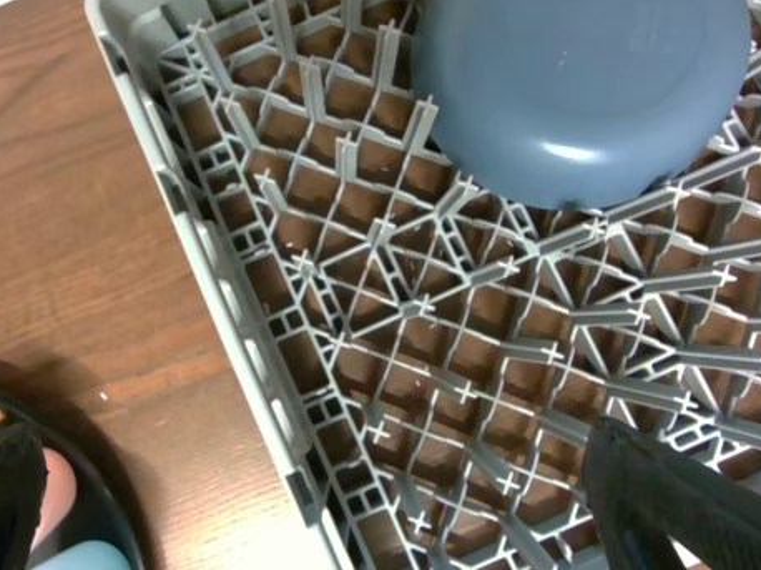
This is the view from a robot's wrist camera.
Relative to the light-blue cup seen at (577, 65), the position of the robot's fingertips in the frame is lower.
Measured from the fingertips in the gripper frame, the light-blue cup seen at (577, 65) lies 15 centimetres right, 5 centimetres up and 26 centimetres forward.
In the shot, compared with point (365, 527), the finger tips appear higher.
